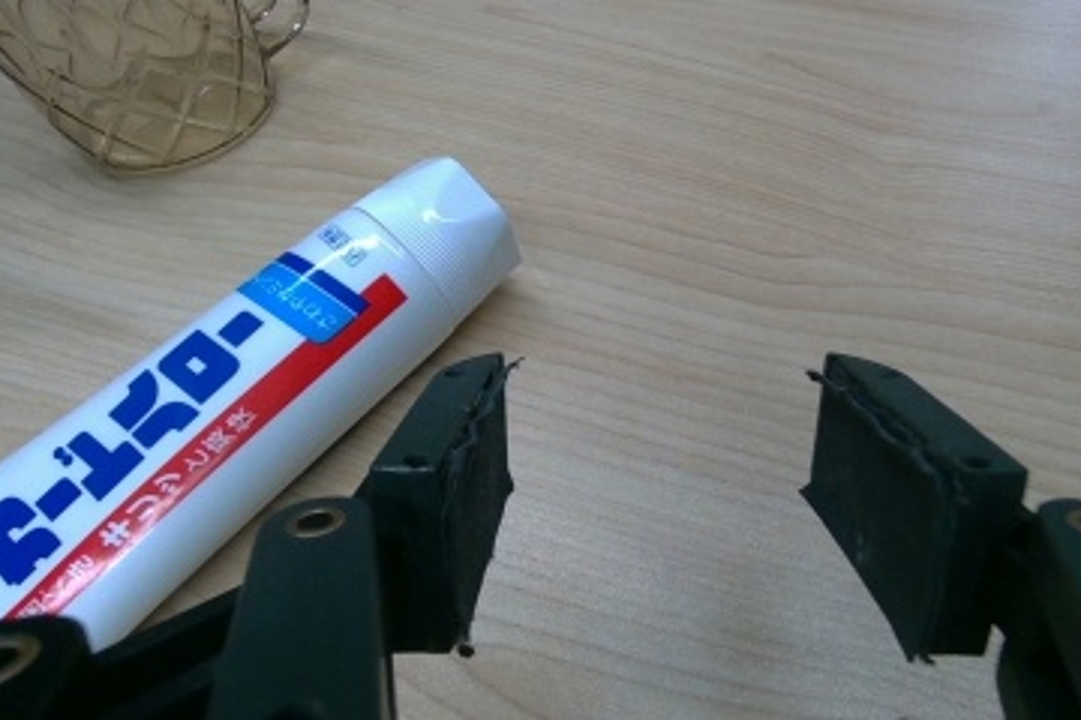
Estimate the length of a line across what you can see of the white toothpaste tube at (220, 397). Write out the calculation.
True size ≈ 4.0 cm
Edges: (175, 337), (284, 484)
Apparent size = √((284 − 175)² + (484 − 337)²) = 183 px
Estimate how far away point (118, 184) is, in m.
0.21
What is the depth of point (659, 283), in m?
0.19
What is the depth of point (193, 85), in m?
0.21
